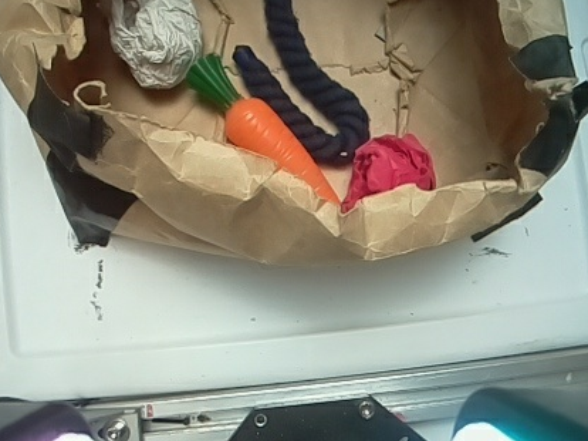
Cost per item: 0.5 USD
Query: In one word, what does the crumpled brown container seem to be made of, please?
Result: Paper
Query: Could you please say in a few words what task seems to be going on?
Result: Picking items from a container
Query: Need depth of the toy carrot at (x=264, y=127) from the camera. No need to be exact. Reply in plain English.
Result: The depth of the toy carrot at (x=264, y=127) is 11 inches.
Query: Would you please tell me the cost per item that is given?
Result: 0.5 USD
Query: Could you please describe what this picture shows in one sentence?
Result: A wrinkled brown container with black tape on its edges sits on a white surface and holds an orange carrot, a dark blue rope, a crumpled white wad and a crumpled pinkish-red wad, with part of a gripper at the bottom of the view.
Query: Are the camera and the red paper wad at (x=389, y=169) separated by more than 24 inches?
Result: No
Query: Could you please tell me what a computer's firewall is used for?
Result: Blocking unwanted network traffic
